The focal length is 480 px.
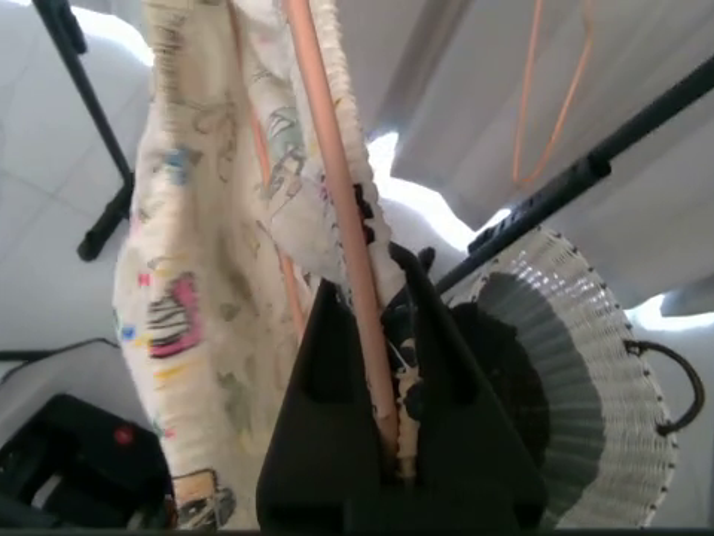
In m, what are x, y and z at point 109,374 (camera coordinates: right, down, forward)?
(-0.423, 0.181, 0.797)

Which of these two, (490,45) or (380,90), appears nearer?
(490,45)

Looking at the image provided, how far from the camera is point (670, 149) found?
955mm

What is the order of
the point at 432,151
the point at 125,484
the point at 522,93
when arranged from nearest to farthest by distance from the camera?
the point at 125,484 < the point at 522,93 < the point at 432,151

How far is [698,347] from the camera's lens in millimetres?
1346

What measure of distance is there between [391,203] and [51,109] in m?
0.882

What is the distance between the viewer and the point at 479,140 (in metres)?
1.097

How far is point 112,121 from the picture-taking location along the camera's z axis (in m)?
1.159

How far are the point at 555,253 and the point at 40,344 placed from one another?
104.2 cm

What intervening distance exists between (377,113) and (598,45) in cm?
48.9

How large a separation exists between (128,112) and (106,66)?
0.144 m

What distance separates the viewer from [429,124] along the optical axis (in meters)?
1.111

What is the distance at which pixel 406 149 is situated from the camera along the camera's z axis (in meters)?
1.229

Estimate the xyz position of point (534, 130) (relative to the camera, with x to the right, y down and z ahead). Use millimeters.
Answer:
(361, -281, 1002)

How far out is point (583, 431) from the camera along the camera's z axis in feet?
3.042

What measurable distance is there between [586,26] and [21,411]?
1.066 meters

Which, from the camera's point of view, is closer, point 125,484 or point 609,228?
point 125,484

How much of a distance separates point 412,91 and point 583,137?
36.0 cm

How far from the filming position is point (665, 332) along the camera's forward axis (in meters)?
1.356

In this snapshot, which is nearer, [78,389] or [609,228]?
[78,389]

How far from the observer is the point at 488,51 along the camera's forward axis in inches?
34.62

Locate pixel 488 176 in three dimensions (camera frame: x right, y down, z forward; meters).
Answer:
(0.318, -0.224, 1.194)

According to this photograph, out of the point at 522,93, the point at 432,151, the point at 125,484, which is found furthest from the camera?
the point at 432,151
